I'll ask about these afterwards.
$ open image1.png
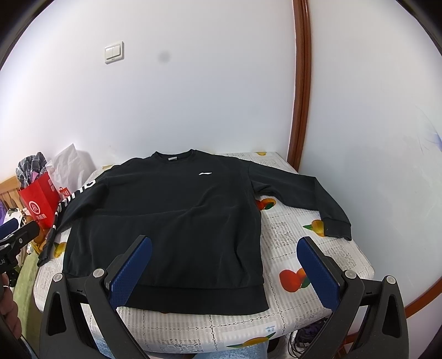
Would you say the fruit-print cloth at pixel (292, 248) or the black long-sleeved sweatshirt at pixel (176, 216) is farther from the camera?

The black long-sleeved sweatshirt

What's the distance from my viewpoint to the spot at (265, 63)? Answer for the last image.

About 57.3 centimeters

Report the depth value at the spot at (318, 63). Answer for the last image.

About 48.8 centimeters

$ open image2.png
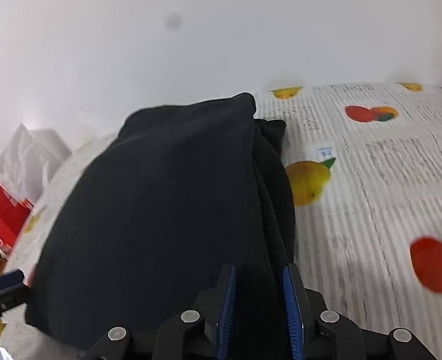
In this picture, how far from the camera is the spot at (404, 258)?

About 13.7 centimeters

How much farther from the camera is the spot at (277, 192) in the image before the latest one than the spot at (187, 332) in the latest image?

42.4 centimeters

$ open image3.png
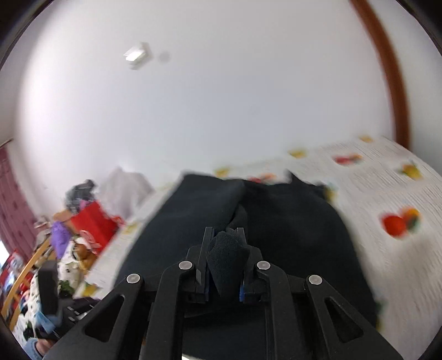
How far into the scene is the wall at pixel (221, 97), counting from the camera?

About 46.8 centimeters

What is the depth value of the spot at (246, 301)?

About 6.5 centimeters

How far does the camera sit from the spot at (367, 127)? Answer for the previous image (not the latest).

About 26.9 centimeters

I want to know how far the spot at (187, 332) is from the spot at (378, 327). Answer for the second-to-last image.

About 13.0 centimeters

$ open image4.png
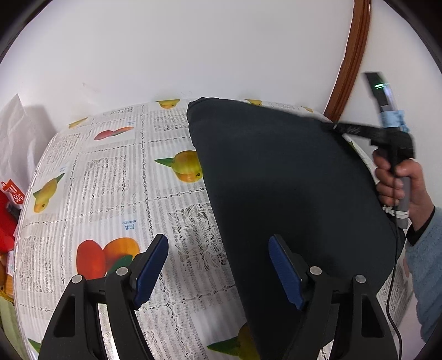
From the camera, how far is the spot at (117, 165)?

About 23.4 centimeters

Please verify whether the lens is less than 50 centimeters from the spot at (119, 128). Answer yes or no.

Yes

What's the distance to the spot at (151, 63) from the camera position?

About 30.4 centimeters

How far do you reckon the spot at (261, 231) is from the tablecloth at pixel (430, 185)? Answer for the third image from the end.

About 19.2 centimeters

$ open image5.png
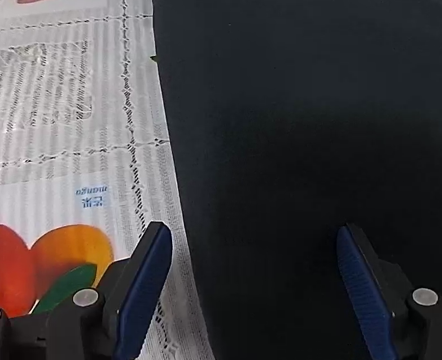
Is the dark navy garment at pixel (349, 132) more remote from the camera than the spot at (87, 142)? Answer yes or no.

No

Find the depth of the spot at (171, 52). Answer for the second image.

About 41.3 centimeters

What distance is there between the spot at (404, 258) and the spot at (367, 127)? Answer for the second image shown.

About 19.2 centimeters

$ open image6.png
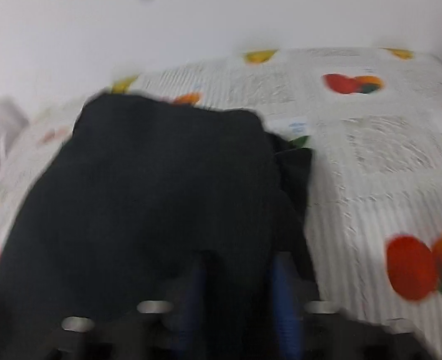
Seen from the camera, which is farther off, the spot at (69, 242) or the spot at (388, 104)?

The spot at (388, 104)

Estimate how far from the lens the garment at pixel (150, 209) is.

About 13.5 centimeters

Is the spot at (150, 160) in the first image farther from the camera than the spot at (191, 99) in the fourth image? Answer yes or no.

Yes

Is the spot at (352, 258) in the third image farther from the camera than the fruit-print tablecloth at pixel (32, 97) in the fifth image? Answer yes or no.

No

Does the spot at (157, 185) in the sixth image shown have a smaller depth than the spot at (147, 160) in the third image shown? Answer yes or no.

Yes

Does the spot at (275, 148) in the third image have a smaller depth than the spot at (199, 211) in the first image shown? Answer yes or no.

No

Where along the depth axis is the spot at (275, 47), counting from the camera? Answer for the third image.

About 35.2 centimeters

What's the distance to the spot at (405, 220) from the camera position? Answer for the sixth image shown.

About 16.3 centimeters

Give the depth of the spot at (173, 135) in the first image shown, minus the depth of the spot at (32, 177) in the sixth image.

35.9 centimeters

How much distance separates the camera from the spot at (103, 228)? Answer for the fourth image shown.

About 16.8 centimeters

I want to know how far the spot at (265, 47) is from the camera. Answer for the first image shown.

About 52.8 centimeters

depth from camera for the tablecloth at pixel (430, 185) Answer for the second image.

About 17.3 centimeters

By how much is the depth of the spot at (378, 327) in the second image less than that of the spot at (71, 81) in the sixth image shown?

34.1 centimeters

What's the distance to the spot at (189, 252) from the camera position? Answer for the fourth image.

About 17.0 centimeters

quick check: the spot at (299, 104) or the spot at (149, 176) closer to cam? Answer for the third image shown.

The spot at (299, 104)

